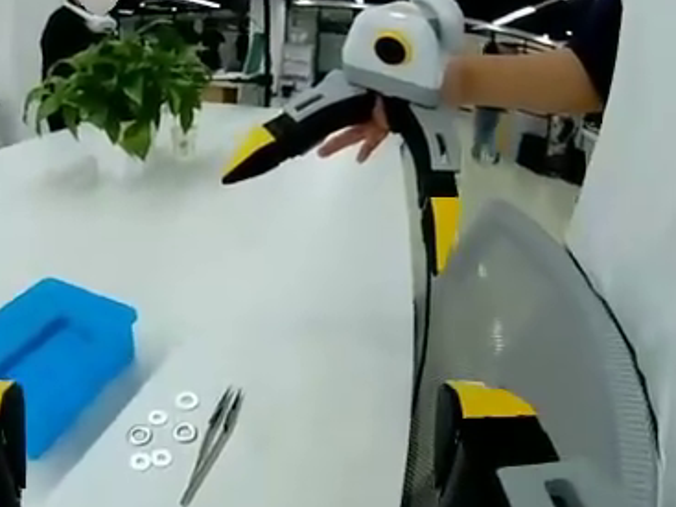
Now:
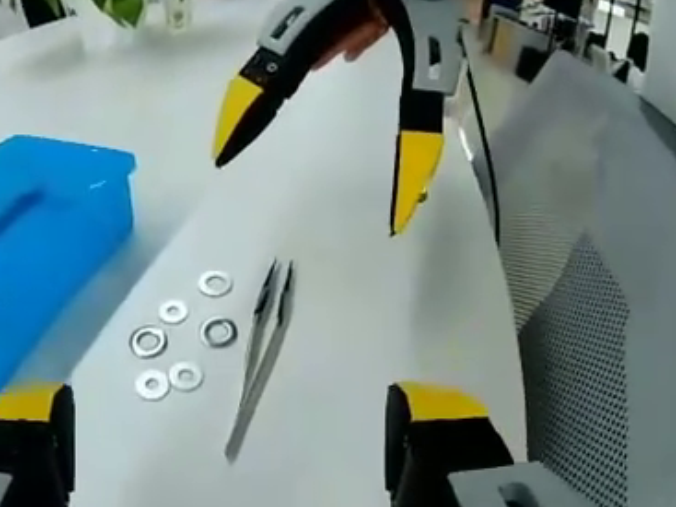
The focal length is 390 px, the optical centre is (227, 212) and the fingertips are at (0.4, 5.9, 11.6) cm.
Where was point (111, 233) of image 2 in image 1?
[118, 359]
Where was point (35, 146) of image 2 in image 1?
[62, 290]
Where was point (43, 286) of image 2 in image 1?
[72, 396]
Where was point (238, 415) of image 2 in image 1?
[190, 481]
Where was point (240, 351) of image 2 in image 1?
[197, 446]
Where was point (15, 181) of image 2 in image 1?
[48, 311]
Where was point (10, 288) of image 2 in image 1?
[44, 388]
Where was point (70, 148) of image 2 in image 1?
[89, 296]
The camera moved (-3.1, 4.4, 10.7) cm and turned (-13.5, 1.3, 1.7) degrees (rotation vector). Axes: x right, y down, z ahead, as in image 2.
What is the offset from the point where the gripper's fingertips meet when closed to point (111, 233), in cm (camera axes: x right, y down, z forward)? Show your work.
Same point in image 1: (118, 359)
Lens distortion: too large to triangulate
Estimated depth: about 23.4 cm
Right of the camera: about -7.2 cm
Down from the camera: about 1.3 cm
Offset = (right, down, depth) - fingertips = (-7.2, 1.3, 23.4) - (0.4, 5.9, 11.6) = (-7.6, -4.6, 11.8) cm
Between the fingers? no
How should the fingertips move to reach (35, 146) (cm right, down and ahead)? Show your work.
Same point in image 1: (62, 290)
Lens distortion: too large to triangulate
Estimated depth: about 26.2 cm
Right of the camera: about -14.2 cm
Down from the camera: about -4.9 cm
Offset = (right, down, depth) - fingertips = (-14.2, -4.9, 26.2) - (0.4, 5.9, 11.6) = (-14.6, -10.8, 14.6) cm
Between the fingers? no
